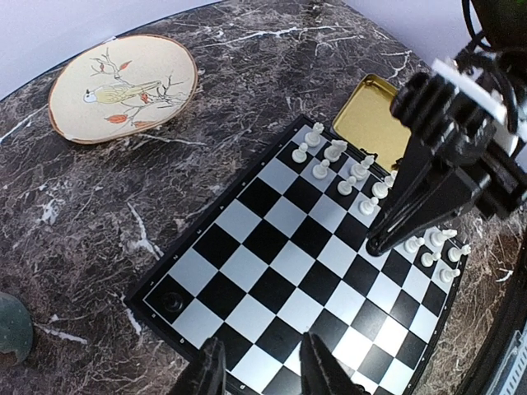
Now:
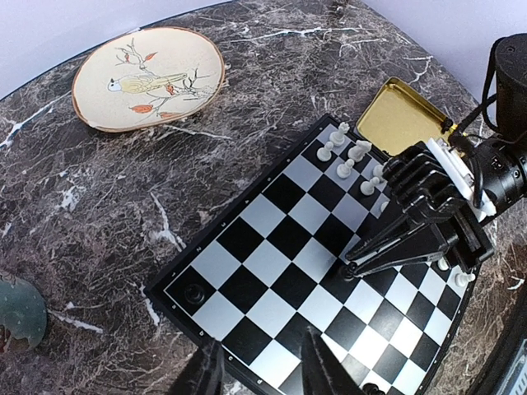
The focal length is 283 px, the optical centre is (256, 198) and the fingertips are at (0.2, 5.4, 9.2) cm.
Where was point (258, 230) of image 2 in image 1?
[234, 236]
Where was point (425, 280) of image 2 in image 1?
[408, 277]
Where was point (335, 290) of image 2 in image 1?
[315, 292]
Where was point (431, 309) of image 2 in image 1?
[415, 307]
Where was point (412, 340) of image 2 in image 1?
[397, 339]
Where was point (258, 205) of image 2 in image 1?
[233, 210]
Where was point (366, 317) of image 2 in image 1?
[347, 318]
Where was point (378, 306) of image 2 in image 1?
[360, 306]
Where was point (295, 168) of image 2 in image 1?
[270, 171]
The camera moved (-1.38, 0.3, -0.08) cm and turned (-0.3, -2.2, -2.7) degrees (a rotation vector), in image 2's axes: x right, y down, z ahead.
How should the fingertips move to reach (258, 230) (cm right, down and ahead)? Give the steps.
Match in image 1: (234, 236)
Lens distortion: small
Corrected for the turn = (234, 236) rotated by (0.3, 2.2, 2.7) degrees = (243, 234)
Parallax in x = 243 - 258 = -15 px
Pixels from centre = 243 - 256 = -13 px
Depth = (focal length * move right - pixels from centre * move ahead) / parallax = (283 * (-1.38) - (-13) * (-0.08)) / (-15) = (-390.54 - 1.04) / (-15) = -391.58 / (-15) = 26.1 cm
Right of the camera = (x - centre x) * depth / focal length = (258 - 256) * 26.1 / 283 = 0.2 cm
Down from the camera = (y - centre y) * depth / focal length = (230 - 198) * 26.1 / 283 = 3.0 cm
Offset = (right, down, depth) - fingertips = (0.2, 3.0, 26.1) - (0.2, 5.4, 9.2) = (0.0, -2.4, 16.9) cm
Would the fingertips close on that exact spot? no
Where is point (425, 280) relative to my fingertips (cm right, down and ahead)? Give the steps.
Match in image 1: (408, 277)
Lens distortion: too large to triangulate
Depth by eye ~ 25.5 cm
Right of the camera ~ 17.9 cm
Down from the camera ~ 8.6 cm
Offset = (right, down, depth) - fingertips = (17.9, 8.6, 25.5) - (0.2, 5.4, 9.2) = (17.7, 3.2, 16.3) cm
Would the fingertips close on that exact spot? no
